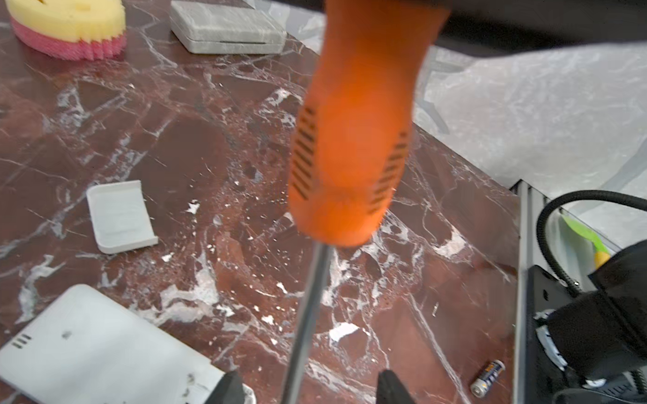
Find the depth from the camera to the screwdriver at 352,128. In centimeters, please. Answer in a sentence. The distance from the camera to the screwdriver at 352,128 is 5.7 cm.
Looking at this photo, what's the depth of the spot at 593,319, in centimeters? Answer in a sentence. From the viewpoint of this photo, the spot at 593,319 is 28.1 cm away.
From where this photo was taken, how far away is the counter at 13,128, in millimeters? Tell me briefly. The counter at 13,128 is at a depth of 243 mm.
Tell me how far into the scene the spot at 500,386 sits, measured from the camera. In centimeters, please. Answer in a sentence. The z-distance from the camera to the spot at 500,386 is 27.3 cm.
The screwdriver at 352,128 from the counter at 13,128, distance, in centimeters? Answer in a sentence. The screwdriver at 352,128 and the counter at 13,128 are 32.1 cm apart.
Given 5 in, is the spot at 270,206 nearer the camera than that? Nope
